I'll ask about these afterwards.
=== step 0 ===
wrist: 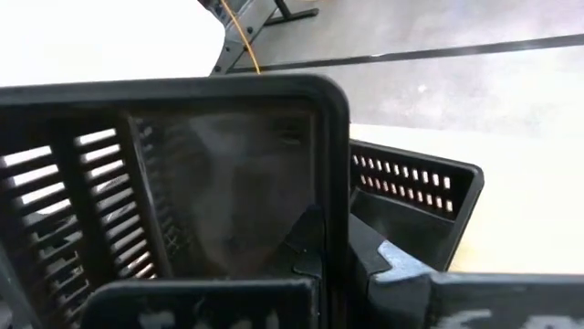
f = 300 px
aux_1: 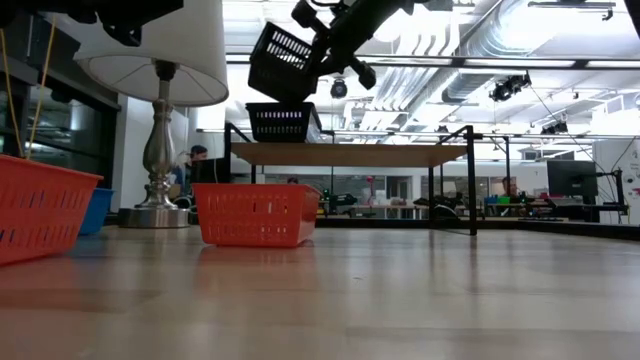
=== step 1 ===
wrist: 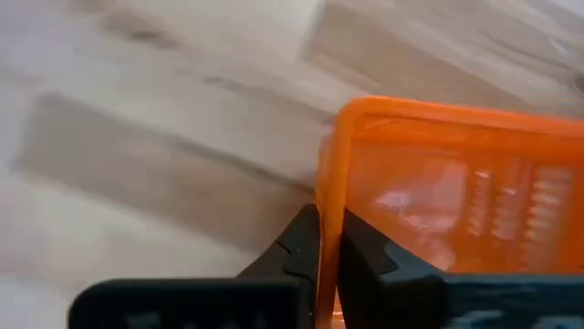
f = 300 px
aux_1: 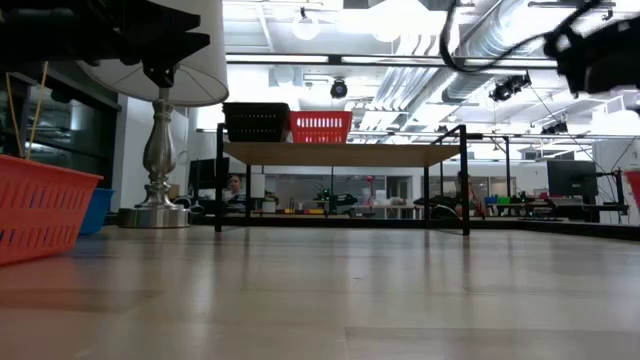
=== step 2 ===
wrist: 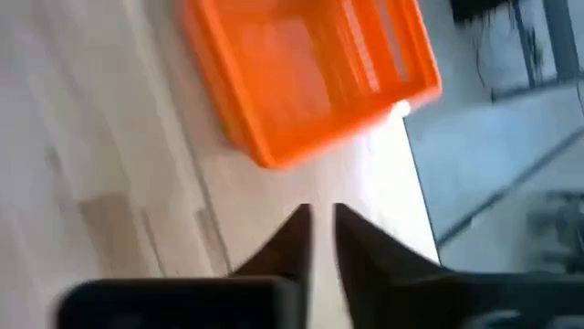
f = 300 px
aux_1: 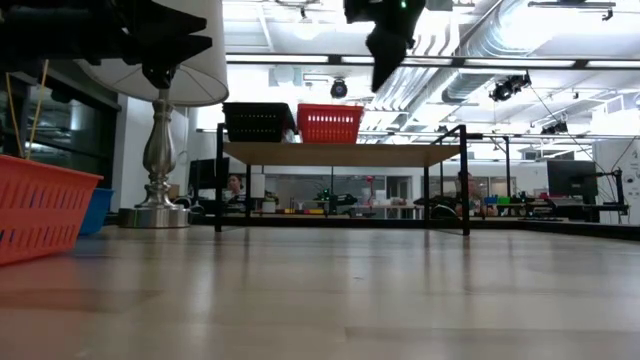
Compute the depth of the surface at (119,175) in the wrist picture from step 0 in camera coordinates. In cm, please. 17
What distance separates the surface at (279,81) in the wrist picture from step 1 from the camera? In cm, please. 14
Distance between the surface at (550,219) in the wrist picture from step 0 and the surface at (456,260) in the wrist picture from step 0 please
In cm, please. 6
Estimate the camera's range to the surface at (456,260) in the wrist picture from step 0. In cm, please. 19
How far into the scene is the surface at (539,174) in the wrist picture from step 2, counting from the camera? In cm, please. 266
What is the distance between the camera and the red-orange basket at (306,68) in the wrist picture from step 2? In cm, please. 21
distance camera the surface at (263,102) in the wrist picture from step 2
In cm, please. 20
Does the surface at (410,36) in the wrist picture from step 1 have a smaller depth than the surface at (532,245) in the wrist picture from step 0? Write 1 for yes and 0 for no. 1
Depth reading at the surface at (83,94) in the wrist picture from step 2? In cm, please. 27
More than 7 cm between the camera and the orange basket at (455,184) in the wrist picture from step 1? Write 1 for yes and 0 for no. 1
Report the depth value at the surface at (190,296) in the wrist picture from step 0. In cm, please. 4
